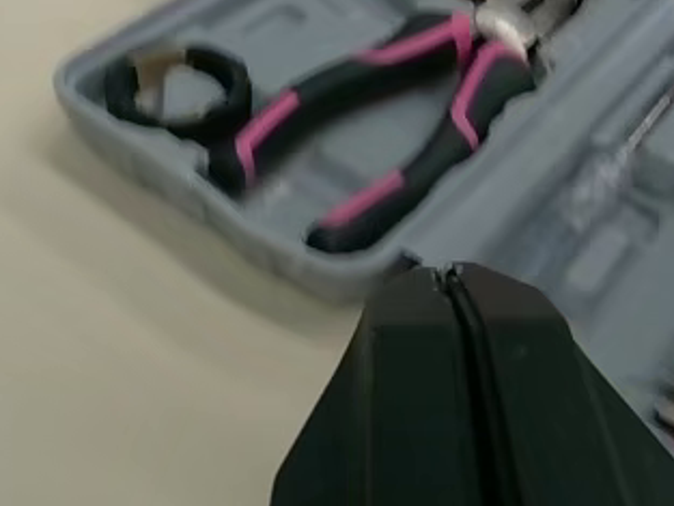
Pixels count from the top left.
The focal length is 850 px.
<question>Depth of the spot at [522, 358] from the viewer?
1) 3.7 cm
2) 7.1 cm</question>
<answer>2) 7.1 cm</answer>
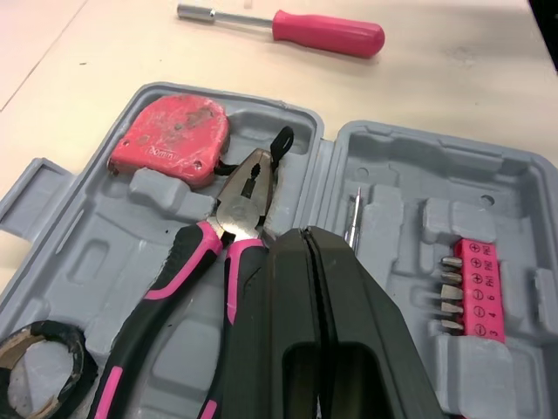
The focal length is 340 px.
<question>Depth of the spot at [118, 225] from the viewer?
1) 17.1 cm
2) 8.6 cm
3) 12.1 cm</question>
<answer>1) 17.1 cm</answer>
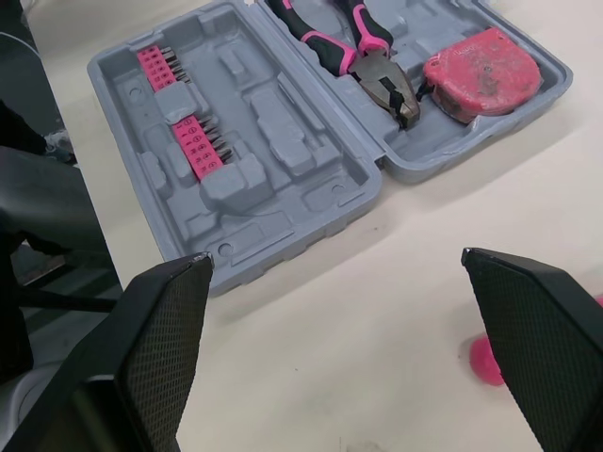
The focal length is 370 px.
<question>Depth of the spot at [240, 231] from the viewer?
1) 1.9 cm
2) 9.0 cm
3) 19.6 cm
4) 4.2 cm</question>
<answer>3) 19.6 cm</answer>
